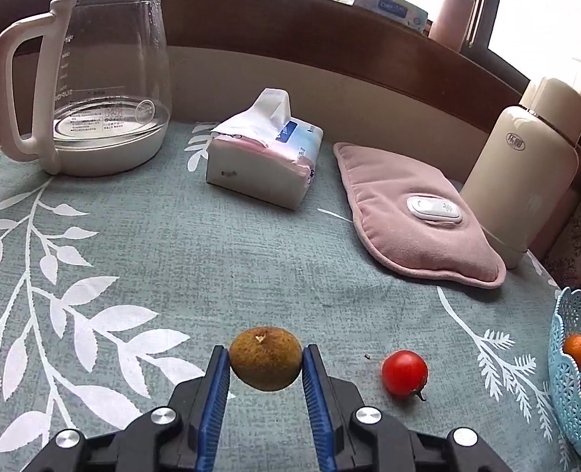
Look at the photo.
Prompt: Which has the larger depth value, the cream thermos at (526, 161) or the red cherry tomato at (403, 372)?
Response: cream thermos

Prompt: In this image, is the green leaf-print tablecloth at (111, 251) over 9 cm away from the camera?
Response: Yes

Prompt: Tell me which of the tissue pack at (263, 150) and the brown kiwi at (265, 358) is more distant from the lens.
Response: tissue pack

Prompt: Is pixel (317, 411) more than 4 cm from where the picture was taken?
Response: Yes

